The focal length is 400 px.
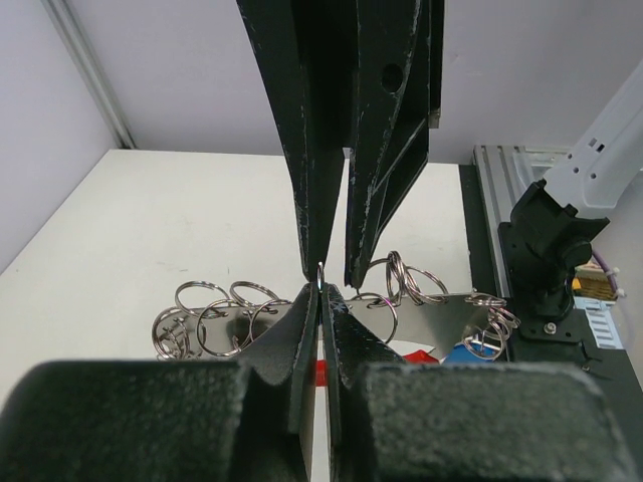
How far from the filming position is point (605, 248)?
22.27 inches

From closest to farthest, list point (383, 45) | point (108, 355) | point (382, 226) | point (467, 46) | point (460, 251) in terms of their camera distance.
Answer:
point (383, 45) < point (382, 226) < point (108, 355) < point (460, 251) < point (467, 46)

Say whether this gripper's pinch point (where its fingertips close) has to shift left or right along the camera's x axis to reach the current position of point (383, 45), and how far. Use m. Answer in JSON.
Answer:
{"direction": "right", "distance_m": 0.020}

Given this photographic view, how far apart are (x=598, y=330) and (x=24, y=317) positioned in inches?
29.75

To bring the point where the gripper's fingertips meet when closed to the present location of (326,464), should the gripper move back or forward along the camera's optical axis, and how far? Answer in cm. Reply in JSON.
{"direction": "back", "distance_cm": 7.9}

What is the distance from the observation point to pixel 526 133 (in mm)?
714

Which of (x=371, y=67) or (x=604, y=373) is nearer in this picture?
(x=371, y=67)

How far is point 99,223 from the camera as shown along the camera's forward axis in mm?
662

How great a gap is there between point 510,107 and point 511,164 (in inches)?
3.82

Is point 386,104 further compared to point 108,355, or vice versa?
point 108,355

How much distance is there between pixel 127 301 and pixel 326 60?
515 mm

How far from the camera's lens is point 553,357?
45.7cm

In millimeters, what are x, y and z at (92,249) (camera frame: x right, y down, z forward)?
(-368, 4, 623)

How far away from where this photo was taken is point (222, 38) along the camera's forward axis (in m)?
0.672

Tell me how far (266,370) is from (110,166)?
83.1 centimetres

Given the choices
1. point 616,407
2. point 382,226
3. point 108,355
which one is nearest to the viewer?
point 382,226

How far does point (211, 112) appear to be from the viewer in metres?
0.780

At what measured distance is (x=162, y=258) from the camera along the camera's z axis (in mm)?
602

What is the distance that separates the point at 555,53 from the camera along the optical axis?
61.1 cm

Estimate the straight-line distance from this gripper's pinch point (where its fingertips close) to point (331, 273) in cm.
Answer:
41.6

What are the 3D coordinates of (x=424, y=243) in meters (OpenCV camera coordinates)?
(0.152, -0.006, 0.594)

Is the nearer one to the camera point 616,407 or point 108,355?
point 616,407

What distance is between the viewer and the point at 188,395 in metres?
0.032

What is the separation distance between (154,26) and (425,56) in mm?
701

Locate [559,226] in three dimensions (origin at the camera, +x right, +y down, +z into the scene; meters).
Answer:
(0.252, -0.022, 0.419)

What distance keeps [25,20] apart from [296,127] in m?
0.738

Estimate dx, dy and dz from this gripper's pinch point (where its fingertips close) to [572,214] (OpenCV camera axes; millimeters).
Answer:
(262, -52, 260)
